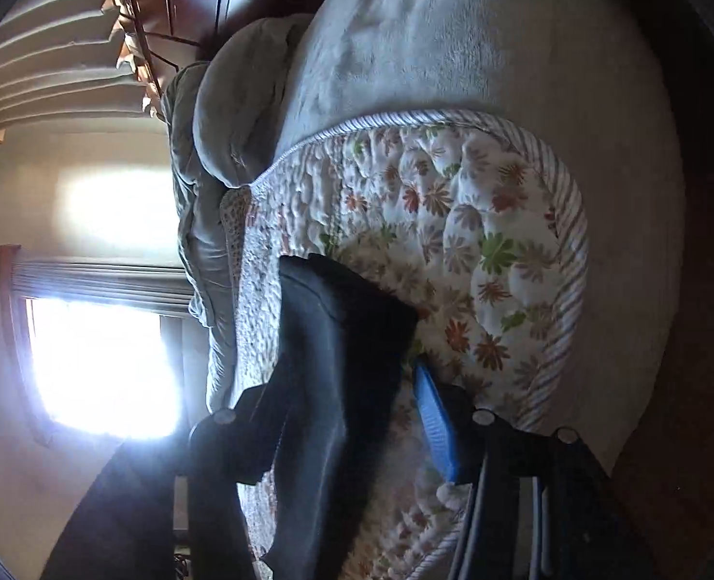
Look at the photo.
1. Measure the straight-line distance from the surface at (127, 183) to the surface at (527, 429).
98.5in.
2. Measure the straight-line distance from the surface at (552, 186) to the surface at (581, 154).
0.8in.
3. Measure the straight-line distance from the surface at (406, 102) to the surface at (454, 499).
7.8in.
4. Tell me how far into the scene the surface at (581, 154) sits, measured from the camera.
3.0in.
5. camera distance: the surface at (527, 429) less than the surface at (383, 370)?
Yep.
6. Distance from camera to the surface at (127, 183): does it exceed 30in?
Yep.
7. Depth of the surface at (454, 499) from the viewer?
4.2in.
